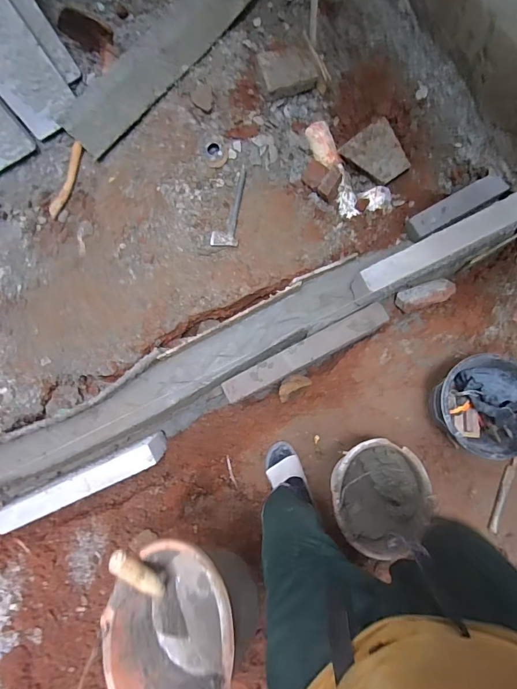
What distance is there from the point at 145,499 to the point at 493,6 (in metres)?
1.773

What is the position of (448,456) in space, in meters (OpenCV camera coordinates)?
(0.606, 0.358, 1.199)

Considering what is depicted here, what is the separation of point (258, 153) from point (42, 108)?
0.758 metres

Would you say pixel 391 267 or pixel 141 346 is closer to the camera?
pixel 391 267

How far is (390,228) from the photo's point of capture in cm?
130.5

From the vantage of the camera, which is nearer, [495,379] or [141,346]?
[495,379]

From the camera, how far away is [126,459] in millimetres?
1283

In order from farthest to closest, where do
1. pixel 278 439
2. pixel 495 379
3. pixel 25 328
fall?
pixel 25 328 > pixel 278 439 > pixel 495 379

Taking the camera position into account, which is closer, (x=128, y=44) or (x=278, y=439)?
(x=278, y=439)

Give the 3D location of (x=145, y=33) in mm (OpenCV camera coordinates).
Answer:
(-410, -1123, 1358)

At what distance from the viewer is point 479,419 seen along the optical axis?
114.3 centimetres

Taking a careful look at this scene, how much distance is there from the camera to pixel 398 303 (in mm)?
1264

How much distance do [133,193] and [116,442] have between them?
0.918m

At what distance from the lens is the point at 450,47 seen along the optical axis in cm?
119.7

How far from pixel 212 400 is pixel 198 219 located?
2.184 feet

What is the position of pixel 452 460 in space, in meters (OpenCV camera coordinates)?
(0.620, 0.370, 1.203)

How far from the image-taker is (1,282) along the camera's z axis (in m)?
1.350

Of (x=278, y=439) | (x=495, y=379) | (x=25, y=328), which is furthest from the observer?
(x=25, y=328)

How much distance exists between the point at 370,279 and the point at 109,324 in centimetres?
89.2

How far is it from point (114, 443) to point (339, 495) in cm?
87.4

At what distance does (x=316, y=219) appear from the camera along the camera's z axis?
4.381 feet

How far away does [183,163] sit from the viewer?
1.315 meters

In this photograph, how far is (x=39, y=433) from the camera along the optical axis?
1.301 m
